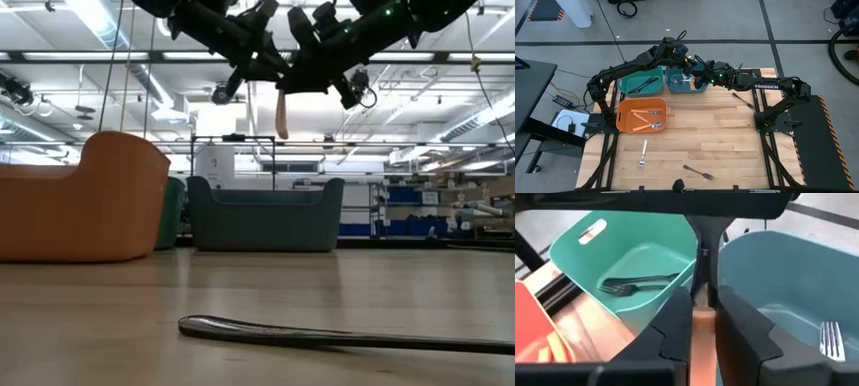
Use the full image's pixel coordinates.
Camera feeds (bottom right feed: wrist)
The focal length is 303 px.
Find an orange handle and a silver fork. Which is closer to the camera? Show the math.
Orange handle: pixel (702, 321), depth ≈ 9.2 cm
Silver fork: pixel (831, 341), depth ≈ 33.7 cm
Depths: 9.2 < 33.7
Closer: orange handle
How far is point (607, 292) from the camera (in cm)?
54.7
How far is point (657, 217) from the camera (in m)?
0.534
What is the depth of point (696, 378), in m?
0.094
